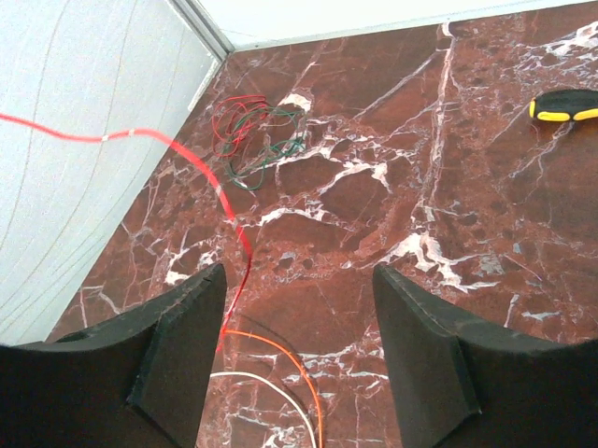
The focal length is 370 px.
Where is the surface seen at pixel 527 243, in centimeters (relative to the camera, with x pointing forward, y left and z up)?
(27.8, -17.3, -1.2)

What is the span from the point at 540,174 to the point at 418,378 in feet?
0.906

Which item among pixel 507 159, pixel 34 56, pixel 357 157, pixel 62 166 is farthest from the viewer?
pixel 62 166

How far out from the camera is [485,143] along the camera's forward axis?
335 millimetres

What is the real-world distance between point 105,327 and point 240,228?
361mm

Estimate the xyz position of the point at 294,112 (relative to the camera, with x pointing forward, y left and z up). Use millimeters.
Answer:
(498, 9, 156)

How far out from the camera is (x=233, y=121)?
56.2cm

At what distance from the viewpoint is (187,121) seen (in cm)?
63.7

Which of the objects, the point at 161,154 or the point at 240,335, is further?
the point at 161,154

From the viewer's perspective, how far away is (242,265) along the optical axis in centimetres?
41.3

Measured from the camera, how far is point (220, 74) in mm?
658

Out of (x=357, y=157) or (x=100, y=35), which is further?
(x=100, y=35)

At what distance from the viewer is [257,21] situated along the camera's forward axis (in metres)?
0.622

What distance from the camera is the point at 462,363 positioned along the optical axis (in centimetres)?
6.8

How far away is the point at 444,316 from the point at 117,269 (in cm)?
53.8

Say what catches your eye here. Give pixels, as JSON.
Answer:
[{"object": "red wire", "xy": [201, 163]}, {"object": "orange wire", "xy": [292, 359]}, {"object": "white wire", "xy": [233, 373]}]

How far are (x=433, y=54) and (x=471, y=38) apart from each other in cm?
4.2

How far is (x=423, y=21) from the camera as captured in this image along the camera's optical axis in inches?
17.97
